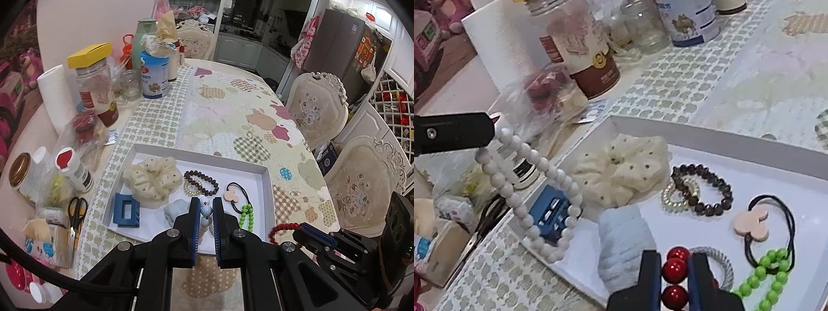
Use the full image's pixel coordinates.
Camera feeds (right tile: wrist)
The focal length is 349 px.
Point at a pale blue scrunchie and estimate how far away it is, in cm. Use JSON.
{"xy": [625, 244], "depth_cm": 28.7}
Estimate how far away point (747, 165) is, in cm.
36.7
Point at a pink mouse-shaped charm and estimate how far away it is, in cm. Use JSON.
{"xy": [756, 224], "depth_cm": 30.2}
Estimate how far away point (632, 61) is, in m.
0.66
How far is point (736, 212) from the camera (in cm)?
32.6
